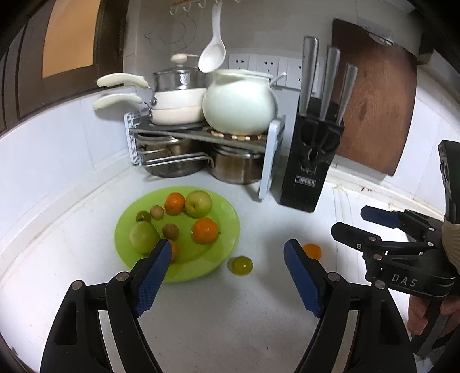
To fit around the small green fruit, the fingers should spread 3.1 centimetres.
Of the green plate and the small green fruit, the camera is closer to the small green fruit.
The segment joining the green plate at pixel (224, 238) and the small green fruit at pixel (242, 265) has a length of 6.1 centimetres.
